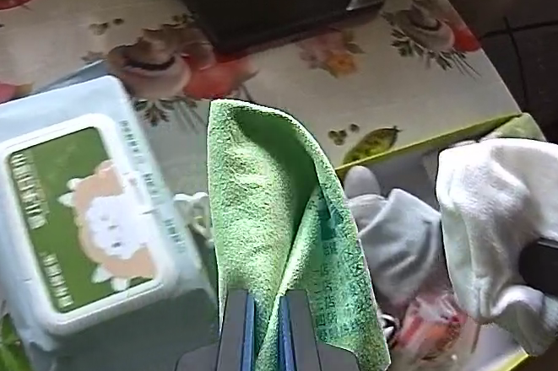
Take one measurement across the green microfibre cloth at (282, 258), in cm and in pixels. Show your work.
Actual span ≈ 3.8 cm
Edge pixels: (218, 277), (357, 238)
Span in pixels = sqrt((357 - 218)^2 + (277 - 238)^2) = 144 px
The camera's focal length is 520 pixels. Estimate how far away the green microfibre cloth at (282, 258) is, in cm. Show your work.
Depth = focal length * actual span / span in pixels = 520 * 3.8 / 144 = 13.7 cm
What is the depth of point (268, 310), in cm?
12.7
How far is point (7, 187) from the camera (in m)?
0.22
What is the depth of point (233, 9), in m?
0.37
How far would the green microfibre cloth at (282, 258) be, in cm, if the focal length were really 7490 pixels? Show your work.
Depth = focal length * actual span / span in pixels = 7490 * 3.8 / 144 = 197.7 cm
